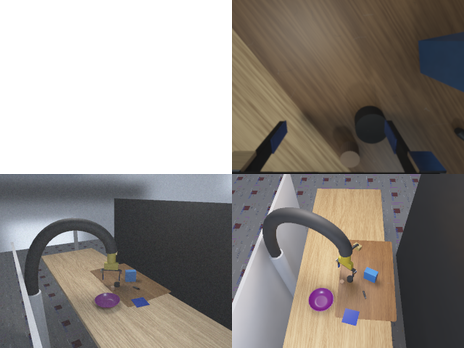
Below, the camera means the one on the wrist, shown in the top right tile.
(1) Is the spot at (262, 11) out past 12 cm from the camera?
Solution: Yes
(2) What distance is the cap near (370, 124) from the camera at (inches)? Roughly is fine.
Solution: 7 in
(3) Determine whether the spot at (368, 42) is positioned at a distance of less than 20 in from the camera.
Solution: Yes
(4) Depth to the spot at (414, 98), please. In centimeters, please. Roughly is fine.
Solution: 19 cm
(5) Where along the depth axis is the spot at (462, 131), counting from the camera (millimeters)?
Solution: 191 mm
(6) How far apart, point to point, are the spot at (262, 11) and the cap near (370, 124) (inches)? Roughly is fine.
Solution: 7 in
